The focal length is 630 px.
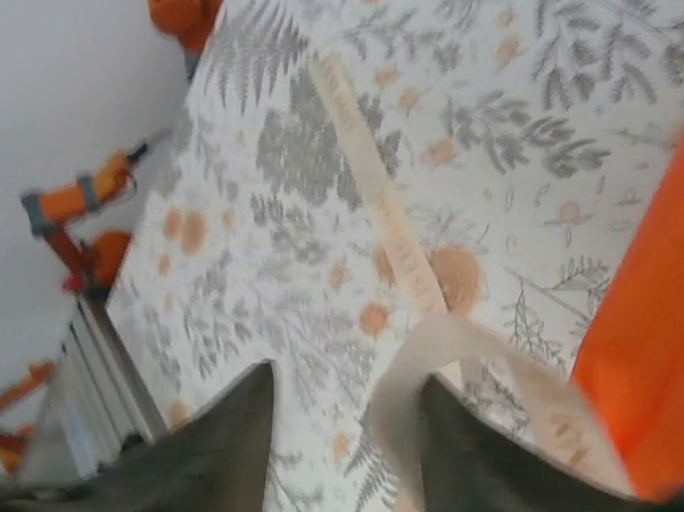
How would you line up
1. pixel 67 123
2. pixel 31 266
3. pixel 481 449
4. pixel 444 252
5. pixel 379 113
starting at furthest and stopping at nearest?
pixel 31 266 > pixel 67 123 > pixel 379 113 > pixel 444 252 > pixel 481 449

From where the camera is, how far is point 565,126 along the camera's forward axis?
30.6cm

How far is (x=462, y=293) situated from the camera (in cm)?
33.4

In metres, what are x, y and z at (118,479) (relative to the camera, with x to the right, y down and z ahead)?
(-0.029, 0.029, 0.079)

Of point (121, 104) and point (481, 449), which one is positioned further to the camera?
point (121, 104)

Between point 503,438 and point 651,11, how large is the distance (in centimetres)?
26.0

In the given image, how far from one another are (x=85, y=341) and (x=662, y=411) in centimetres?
63.2

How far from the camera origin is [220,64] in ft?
1.845

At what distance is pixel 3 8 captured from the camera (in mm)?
548

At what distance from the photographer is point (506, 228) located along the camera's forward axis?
321 mm

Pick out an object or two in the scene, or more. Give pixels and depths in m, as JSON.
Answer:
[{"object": "ribbon", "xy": [387, 224], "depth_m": 0.382}]

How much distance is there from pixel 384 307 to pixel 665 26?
0.200 m

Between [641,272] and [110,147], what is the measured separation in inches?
22.59

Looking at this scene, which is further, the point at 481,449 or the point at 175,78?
the point at 175,78

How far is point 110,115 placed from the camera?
2.105ft

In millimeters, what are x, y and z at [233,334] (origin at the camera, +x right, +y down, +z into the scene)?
(-84, 61, 484)

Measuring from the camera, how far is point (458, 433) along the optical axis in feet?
0.322

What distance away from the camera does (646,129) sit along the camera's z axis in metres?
0.277
